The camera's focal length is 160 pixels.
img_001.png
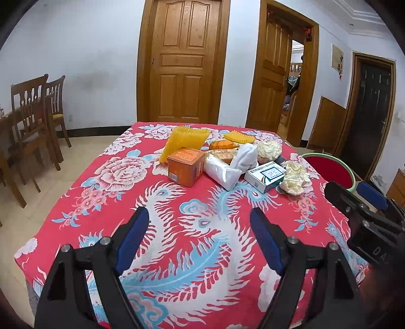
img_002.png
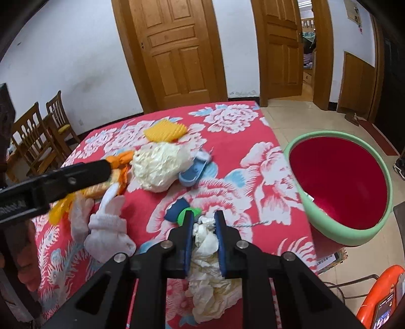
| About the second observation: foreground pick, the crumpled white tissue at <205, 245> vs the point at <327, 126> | The crumpled white tissue at <205, 245>. |
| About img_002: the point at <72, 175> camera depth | 7.7 centimetres. |
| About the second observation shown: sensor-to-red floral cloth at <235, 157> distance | 21.4 centimetres. |
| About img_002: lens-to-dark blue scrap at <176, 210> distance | 14.7 centimetres. |
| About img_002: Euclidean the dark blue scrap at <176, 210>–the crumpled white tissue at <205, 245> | 6.4 centimetres. |
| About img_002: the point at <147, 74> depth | 145.8 centimetres. |
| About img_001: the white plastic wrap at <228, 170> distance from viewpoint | 24.6 centimetres. |
